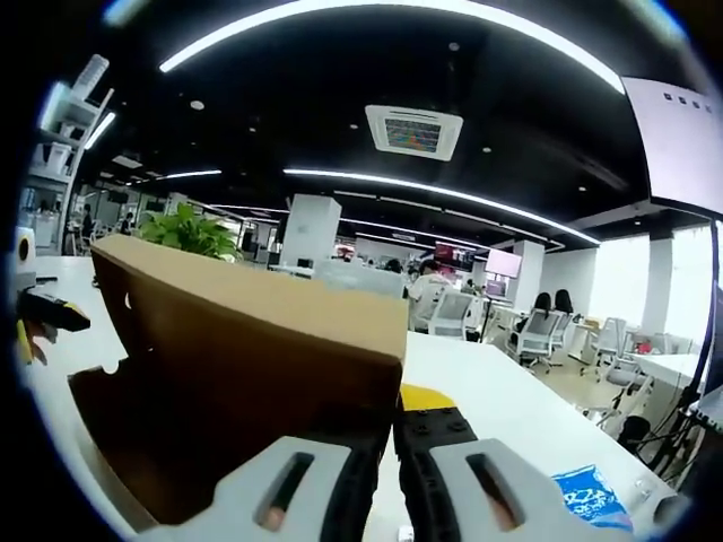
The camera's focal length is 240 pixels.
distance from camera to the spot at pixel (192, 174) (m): 3.65
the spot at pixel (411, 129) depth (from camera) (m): 2.14
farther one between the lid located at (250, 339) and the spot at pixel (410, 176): spot at pixel (410, 176)
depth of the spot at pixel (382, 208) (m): 4.61
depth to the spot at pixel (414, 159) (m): 3.14
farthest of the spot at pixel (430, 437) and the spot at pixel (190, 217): spot at pixel (190, 217)
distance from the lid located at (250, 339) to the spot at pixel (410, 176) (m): 4.02
